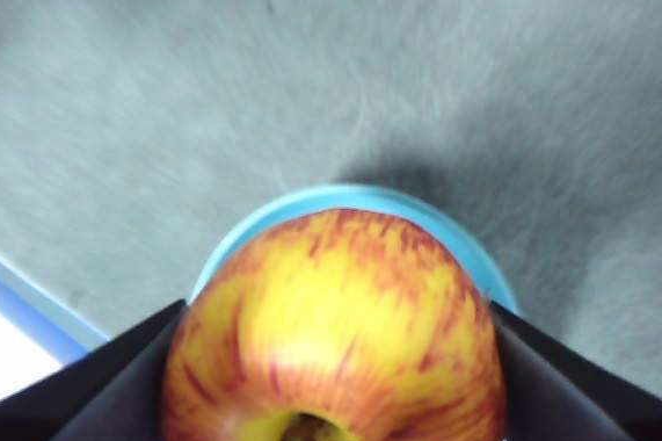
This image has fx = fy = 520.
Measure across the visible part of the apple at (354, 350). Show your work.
Physical size ≈ 6.5 cm
Endpoints: (169, 350), (496, 350)
Size in the image = 496 - 169 = 327 px
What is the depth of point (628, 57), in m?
0.215
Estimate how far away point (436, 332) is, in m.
0.094
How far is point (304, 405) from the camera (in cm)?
9.0
